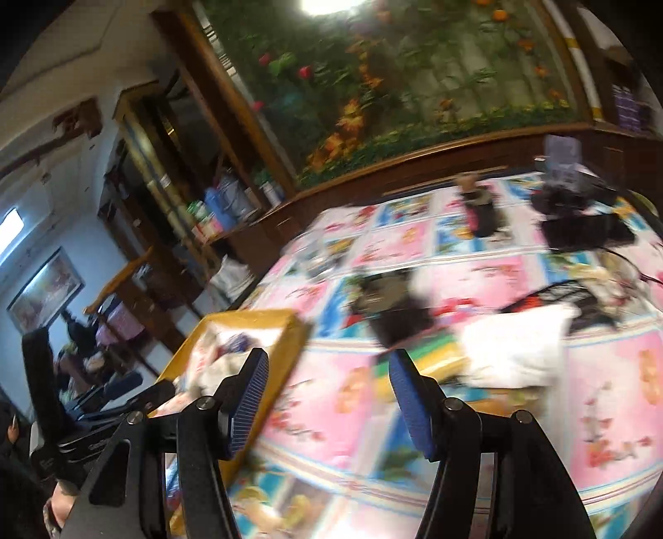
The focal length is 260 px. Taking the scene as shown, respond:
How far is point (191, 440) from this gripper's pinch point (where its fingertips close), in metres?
0.084

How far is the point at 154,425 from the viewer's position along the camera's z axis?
0.207 feet

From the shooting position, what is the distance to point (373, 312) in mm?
227

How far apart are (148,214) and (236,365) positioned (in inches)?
160.09

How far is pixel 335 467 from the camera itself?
6.92 inches

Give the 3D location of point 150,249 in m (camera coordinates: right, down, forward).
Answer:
(-0.839, -0.175, 0.989)

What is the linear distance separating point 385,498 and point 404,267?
299 mm

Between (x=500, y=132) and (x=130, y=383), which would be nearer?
(x=130, y=383)

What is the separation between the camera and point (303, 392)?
0.870ft

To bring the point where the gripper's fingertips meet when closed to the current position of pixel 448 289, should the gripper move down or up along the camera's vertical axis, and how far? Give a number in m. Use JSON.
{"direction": "up", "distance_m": 0.034}

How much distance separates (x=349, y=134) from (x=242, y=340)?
4.055 ft

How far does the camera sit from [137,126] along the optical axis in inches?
57.75

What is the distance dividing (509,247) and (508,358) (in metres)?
0.200

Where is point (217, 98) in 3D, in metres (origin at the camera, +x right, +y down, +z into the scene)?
(-0.754, -1.288, 1.272)

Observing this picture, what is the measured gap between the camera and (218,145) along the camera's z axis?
1812 millimetres

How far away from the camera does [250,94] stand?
120.9 centimetres

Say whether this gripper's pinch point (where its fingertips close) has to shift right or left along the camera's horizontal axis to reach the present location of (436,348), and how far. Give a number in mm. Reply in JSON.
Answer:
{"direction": "right", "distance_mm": 88}

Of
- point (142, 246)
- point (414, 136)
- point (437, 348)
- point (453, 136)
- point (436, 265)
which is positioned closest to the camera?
point (437, 348)

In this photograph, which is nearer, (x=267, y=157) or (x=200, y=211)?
(x=267, y=157)

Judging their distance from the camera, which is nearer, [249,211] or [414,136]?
[414,136]

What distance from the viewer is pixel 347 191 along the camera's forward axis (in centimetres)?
134.8

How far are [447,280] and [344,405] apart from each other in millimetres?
193

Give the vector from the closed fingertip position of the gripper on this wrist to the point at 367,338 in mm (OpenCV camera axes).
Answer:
(45, 23, 157)

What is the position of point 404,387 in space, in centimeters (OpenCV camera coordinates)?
(3.1, 4.0, 9.3)

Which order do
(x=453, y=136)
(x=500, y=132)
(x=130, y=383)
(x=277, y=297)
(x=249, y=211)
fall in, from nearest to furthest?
1. (x=130, y=383)
2. (x=277, y=297)
3. (x=500, y=132)
4. (x=453, y=136)
5. (x=249, y=211)

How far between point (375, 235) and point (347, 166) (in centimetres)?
98.2

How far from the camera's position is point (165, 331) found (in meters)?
0.982
